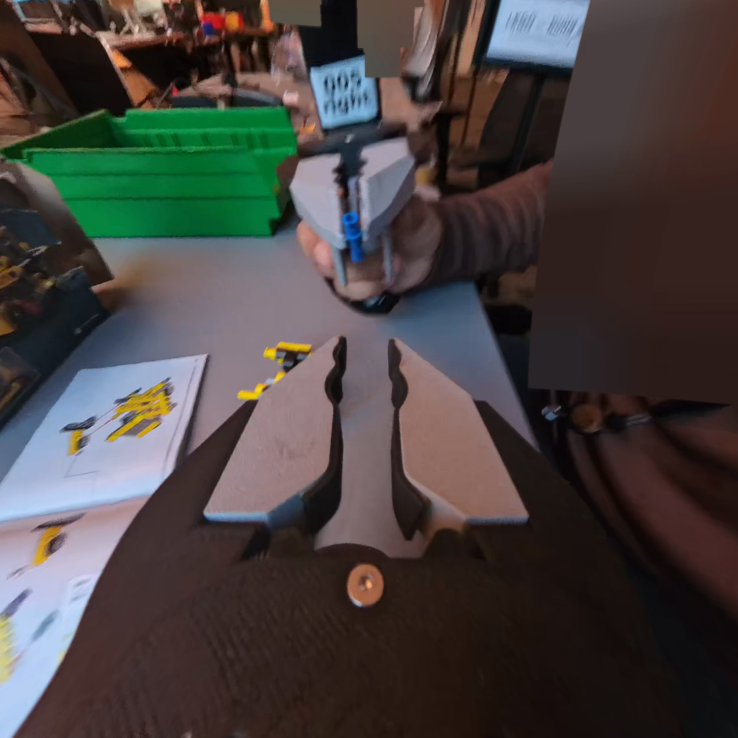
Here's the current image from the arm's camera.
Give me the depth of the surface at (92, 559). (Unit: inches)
5.8
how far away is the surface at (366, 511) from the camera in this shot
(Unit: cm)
18.5
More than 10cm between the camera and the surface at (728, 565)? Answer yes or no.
yes
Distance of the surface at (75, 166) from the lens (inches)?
13.6
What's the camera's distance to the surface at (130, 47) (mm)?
2386
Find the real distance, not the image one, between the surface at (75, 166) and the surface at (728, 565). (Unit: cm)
67.4
